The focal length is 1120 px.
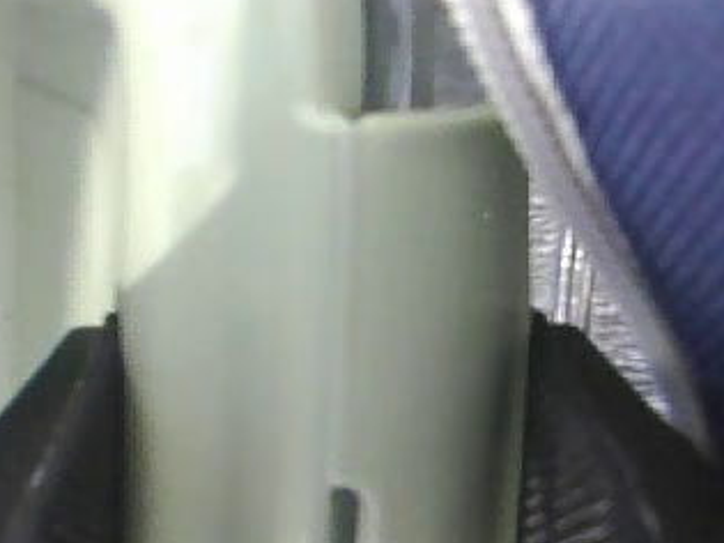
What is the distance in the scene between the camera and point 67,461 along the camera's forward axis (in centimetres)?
9.0

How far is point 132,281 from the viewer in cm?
10.4

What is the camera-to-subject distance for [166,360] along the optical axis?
0.103m

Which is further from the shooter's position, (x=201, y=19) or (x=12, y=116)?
(x=12, y=116)

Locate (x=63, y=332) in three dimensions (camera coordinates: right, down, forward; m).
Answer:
(-0.034, 0.007, 0.129)

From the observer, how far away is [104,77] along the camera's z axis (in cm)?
10.8

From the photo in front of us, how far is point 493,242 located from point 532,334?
16 millimetres

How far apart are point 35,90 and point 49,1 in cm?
1.2

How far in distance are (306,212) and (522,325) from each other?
28 mm

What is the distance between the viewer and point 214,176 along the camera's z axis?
0.096 metres

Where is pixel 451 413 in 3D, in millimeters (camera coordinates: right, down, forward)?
(8, 12, 99)

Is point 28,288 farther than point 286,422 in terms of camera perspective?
Yes

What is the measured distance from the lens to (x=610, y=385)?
0.330 ft

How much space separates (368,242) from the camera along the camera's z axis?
9.2cm

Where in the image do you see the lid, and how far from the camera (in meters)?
(281, 334), 0.095 meters

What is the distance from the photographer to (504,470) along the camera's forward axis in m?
0.108

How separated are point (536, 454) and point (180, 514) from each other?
33 mm
